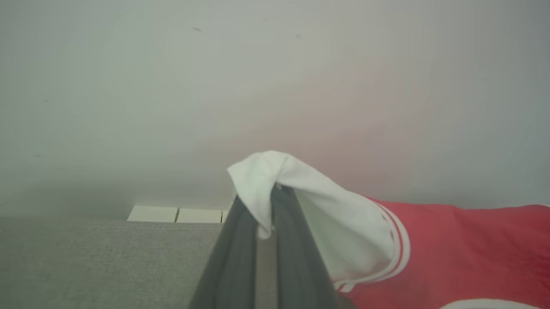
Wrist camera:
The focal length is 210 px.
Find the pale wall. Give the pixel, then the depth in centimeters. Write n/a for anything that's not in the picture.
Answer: (x=171, y=86), 29.1 centimetres
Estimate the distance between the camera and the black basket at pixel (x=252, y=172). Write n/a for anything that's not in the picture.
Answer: n/a
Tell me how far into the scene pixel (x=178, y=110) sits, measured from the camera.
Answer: 31.3 centimetres.
